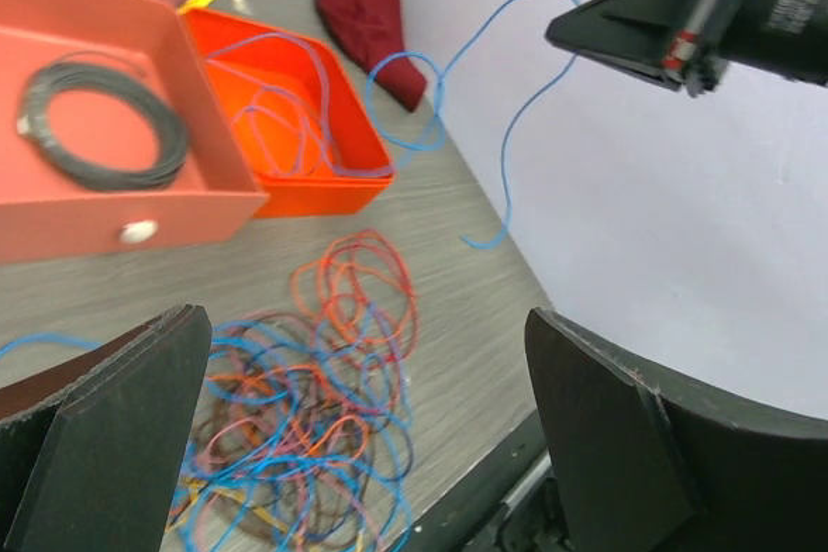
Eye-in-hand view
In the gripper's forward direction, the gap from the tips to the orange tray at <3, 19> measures 305 millimeters.
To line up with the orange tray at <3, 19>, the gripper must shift left.
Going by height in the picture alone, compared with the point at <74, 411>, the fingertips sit higher.
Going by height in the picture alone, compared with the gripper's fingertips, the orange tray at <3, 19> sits higher.
